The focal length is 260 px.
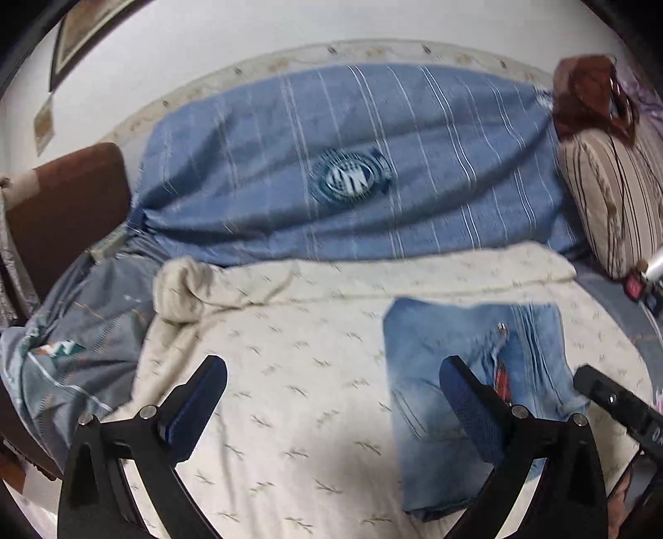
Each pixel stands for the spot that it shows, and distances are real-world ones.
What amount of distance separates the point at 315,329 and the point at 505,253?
38.0 centimetres

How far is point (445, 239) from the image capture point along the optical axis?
451 millimetres

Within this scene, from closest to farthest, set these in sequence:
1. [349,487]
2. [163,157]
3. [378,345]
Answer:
[349,487], [378,345], [163,157]

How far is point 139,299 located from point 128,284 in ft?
0.20

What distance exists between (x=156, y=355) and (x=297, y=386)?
0.24 metres

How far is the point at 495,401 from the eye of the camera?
0.07 meters

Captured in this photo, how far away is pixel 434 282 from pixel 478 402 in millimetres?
348

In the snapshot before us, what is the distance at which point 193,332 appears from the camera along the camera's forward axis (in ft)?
1.24

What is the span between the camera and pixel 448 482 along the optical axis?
5.25 inches

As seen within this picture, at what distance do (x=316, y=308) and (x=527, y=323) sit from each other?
30.5 cm

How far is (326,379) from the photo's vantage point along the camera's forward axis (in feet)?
0.94

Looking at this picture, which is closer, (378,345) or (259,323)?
(378,345)

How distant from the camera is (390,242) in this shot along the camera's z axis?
46.8 centimetres

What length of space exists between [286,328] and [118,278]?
0.39 metres

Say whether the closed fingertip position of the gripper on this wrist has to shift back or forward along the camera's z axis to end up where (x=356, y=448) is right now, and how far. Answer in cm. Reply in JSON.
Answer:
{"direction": "forward", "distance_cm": 8.2}

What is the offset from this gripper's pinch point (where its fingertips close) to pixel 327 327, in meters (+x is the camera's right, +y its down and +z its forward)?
(-0.005, 0.026, 0.232)

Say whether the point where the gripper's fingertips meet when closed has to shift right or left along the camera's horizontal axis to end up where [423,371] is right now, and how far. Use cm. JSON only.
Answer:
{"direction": "right", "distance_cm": 8.8}

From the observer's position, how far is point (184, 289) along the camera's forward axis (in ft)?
1.29

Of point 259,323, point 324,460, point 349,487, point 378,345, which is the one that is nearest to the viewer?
point 349,487

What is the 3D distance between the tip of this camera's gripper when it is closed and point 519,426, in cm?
9.7

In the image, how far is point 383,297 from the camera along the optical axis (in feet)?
1.30

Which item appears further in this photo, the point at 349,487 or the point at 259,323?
the point at 259,323

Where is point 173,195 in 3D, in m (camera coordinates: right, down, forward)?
(-0.364, -0.208, 0.479)

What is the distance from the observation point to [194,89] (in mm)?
581

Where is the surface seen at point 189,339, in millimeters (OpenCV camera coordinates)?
(-230, 89, 365)

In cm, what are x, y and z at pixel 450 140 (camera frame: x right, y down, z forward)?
(24.9, -30.1, 42.5)
